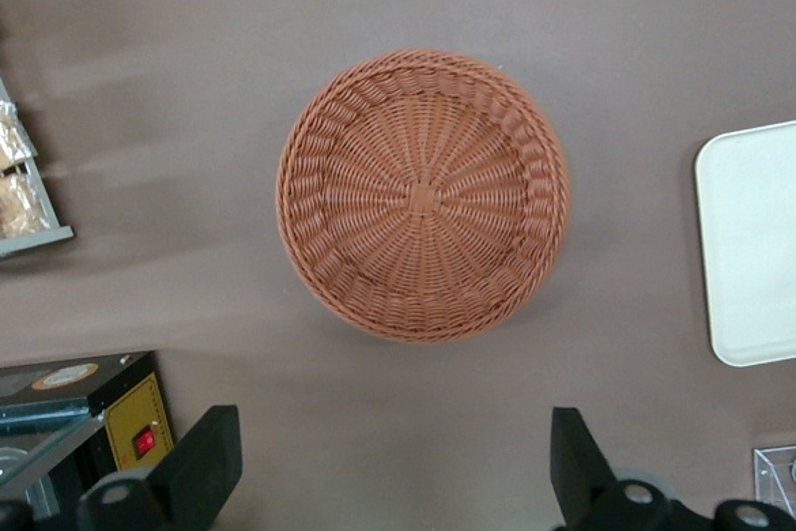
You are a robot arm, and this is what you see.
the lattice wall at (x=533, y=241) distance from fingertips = No lattice wall visible
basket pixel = (x=422, y=195)
